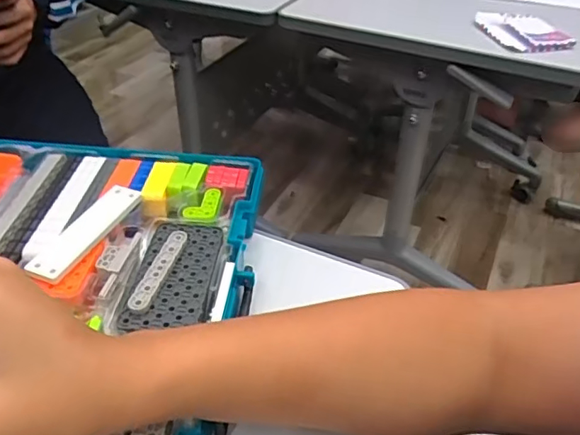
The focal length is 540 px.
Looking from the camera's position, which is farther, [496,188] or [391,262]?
[496,188]

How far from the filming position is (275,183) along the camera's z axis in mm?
1648

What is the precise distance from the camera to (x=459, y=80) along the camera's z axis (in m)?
0.783

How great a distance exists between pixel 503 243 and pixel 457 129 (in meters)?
0.307

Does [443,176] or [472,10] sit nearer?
[472,10]

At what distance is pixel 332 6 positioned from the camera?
1058 mm

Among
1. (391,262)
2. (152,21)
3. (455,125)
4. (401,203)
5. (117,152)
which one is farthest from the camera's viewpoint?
(401,203)

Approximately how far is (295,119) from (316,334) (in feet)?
4.458

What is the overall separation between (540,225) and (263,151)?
2.571ft

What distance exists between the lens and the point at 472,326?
30.4 cm

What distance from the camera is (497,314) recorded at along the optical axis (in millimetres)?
308

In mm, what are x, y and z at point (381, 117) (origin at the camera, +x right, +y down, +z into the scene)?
(281, -308, 1657)

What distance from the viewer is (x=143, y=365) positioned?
23.8cm

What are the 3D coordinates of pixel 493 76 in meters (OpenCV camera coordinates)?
(0.285, -0.197, 0.755)

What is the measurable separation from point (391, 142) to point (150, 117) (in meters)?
0.916

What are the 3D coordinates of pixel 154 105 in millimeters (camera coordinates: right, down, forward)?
(-497, -413, 1974)

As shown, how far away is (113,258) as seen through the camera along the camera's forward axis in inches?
14.63

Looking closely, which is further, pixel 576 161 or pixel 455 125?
pixel 576 161

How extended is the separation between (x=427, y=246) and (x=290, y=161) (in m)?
0.521

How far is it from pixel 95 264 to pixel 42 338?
16.3cm

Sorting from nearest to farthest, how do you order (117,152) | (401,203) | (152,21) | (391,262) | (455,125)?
(117,152) < (152,21) < (391,262) < (455,125) < (401,203)

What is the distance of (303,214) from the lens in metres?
1.415

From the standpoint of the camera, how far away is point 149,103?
1.975 m
